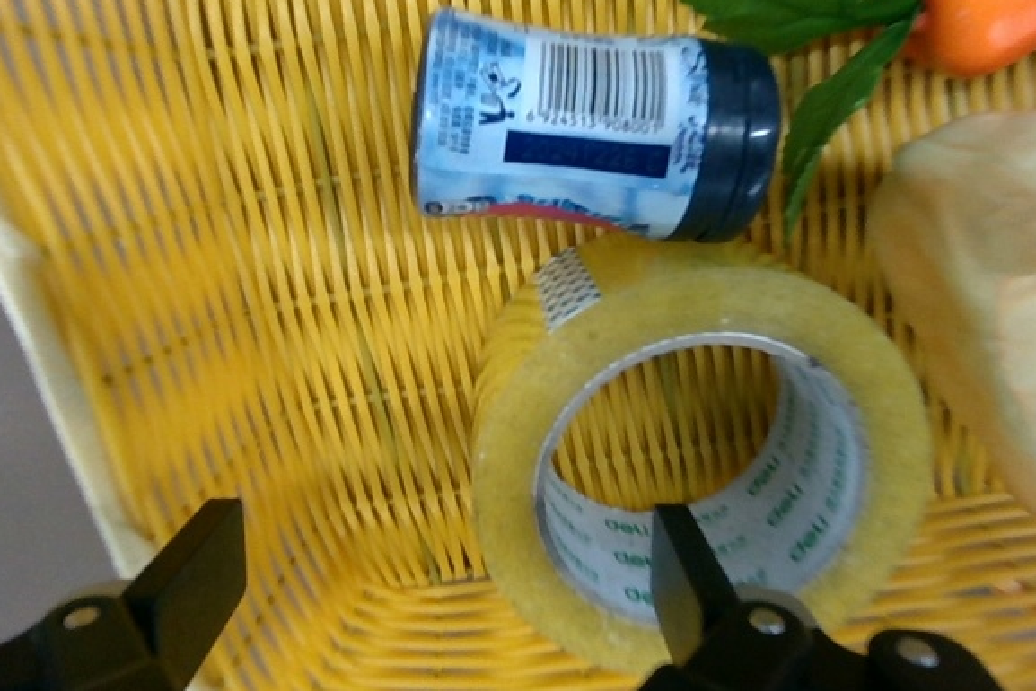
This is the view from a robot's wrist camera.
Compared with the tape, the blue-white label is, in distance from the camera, closer.
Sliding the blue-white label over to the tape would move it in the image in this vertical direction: down.
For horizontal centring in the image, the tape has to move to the left.
